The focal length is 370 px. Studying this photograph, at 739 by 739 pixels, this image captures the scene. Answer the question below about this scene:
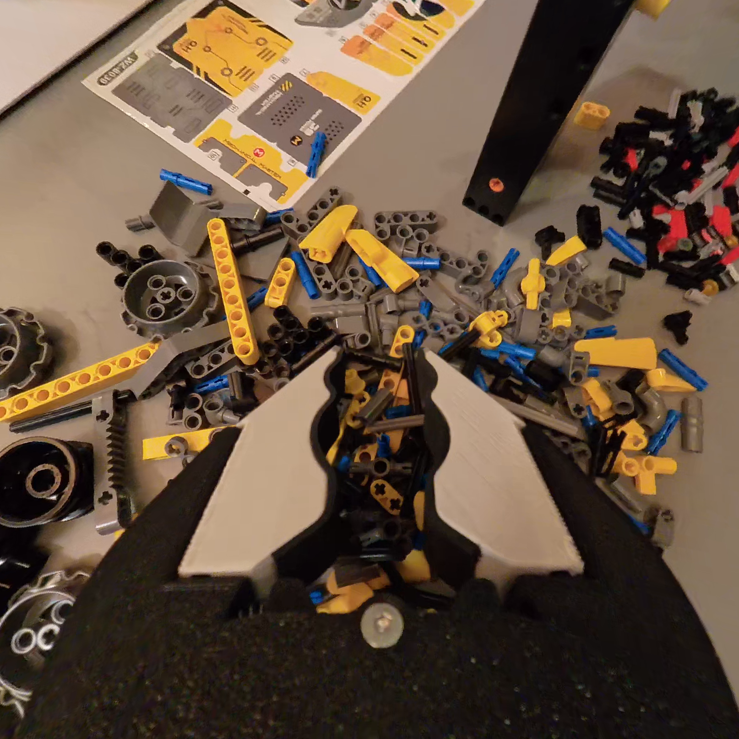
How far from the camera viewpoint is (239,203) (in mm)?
171

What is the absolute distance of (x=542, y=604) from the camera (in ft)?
0.181

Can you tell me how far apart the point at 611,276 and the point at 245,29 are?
23.6 centimetres

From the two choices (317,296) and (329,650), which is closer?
(329,650)

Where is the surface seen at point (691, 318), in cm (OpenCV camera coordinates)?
(15.7, -2.4, 17.4)

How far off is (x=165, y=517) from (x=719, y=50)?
1.201ft

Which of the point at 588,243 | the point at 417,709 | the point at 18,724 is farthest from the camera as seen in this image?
the point at 588,243

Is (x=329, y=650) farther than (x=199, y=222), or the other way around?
(x=199, y=222)

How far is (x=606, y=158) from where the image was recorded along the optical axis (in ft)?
0.656

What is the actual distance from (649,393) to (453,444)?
0.122 metres

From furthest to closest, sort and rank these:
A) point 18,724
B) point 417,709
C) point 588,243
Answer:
point 588,243
point 18,724
point 417,709

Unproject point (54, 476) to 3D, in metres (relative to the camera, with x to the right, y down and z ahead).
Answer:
(-0.116, 0.040, 0.140)

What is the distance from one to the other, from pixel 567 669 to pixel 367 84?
0.257 meters

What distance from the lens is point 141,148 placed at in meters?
0.195

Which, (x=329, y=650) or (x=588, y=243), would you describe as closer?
(x=329, y=650)

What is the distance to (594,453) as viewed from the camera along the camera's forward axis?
5.78 inches

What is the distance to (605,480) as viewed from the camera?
14.8 cm

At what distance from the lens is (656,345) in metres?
0.169

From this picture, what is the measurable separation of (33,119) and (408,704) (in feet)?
0.931

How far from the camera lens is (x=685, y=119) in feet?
0.652

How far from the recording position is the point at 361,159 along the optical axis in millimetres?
197

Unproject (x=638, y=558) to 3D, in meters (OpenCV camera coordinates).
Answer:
(0.047, 0.033, 0.061)

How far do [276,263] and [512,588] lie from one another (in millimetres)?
156
